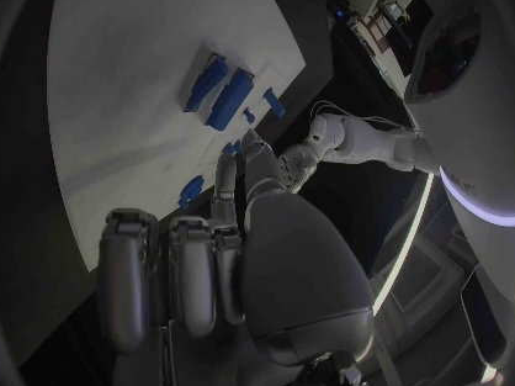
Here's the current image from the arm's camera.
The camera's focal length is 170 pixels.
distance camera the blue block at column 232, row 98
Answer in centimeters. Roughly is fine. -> About 16 cm from the camera.
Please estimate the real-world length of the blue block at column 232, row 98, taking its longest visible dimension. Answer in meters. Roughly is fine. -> close to 0.06 m
